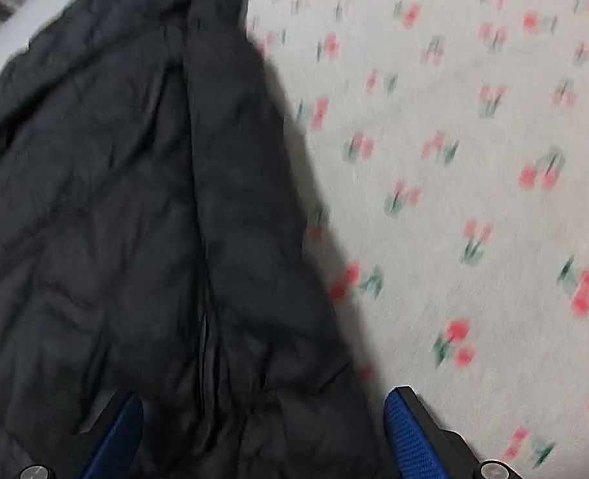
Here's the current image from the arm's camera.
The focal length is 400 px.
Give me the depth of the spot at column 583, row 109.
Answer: 109 mm
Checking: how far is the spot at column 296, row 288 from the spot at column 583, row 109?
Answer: 119 mm
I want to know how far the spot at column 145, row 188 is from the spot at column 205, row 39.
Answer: 105 mm
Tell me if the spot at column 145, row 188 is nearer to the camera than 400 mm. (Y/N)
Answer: Y
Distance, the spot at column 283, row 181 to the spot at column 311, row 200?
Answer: 12 mm
